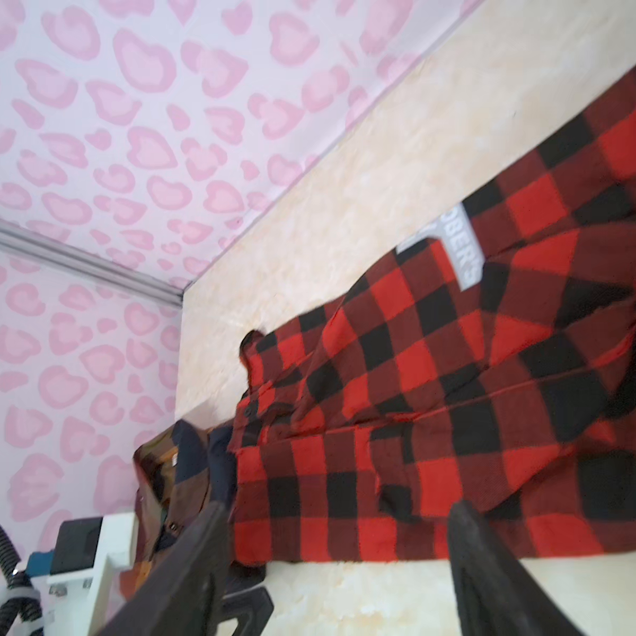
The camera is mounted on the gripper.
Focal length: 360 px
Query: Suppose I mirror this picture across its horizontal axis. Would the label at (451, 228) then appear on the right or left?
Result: right
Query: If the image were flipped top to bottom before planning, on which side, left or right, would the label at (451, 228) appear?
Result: right
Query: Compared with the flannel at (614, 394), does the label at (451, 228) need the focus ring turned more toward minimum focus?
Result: no
